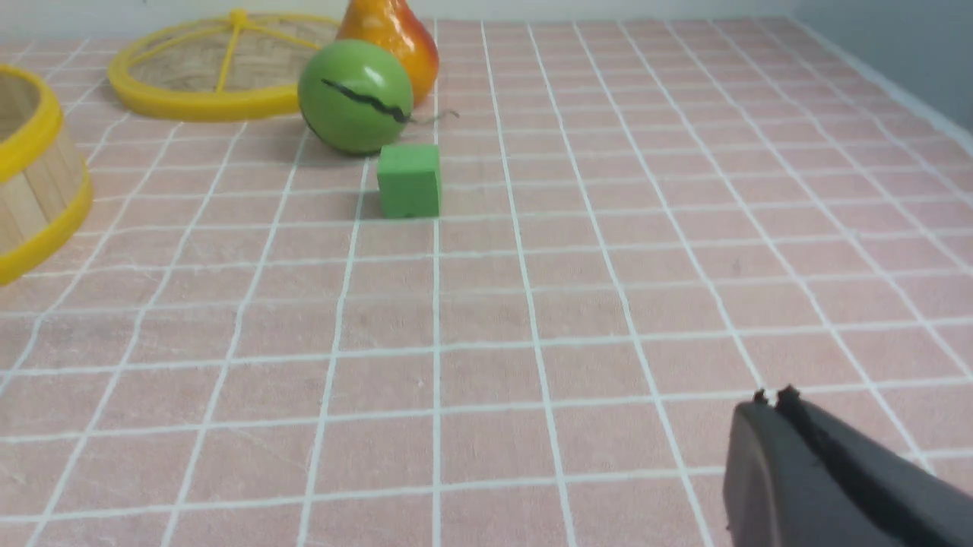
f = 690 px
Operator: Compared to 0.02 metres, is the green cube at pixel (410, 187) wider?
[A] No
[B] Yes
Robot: [B]
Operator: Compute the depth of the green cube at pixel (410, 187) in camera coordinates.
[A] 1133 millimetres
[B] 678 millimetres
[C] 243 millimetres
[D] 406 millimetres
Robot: [D]
